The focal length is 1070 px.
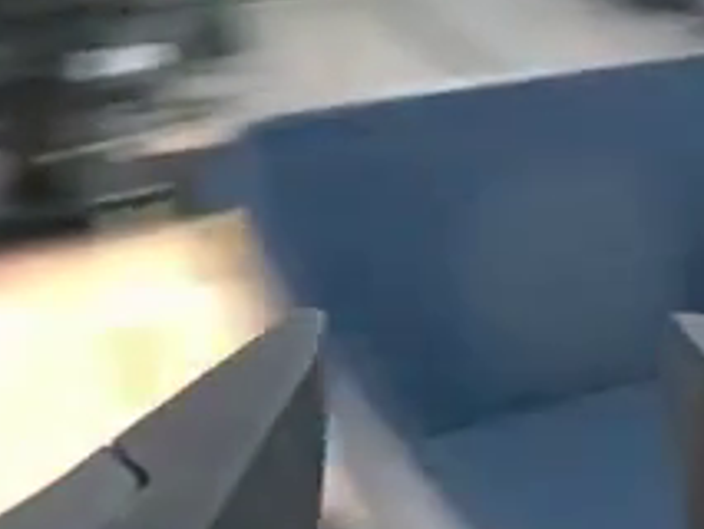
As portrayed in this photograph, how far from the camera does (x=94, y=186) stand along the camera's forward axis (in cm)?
64.7

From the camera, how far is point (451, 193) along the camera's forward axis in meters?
0.414

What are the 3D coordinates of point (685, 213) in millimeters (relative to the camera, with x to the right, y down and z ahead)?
(141, -22, 444)

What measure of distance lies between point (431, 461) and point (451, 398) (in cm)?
2.8

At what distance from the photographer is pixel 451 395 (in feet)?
1.403

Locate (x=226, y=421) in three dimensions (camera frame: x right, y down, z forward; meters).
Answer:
(-0.009, 0.011, 0.081)

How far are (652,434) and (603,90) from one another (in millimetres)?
137

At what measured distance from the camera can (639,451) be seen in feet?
1.354

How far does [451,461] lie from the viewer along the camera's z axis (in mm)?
413

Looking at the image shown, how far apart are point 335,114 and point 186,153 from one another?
0.317 metres

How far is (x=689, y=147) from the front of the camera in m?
0.437

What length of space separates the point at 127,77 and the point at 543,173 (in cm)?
34.8

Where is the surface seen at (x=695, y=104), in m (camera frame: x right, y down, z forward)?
(0.143, -0.067, 0.433)

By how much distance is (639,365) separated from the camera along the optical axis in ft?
1.488

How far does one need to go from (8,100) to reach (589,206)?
0.353 meters

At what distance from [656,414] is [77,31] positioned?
390mm

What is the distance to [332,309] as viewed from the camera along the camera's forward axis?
403 mm

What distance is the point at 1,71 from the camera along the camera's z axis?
0.602 metres
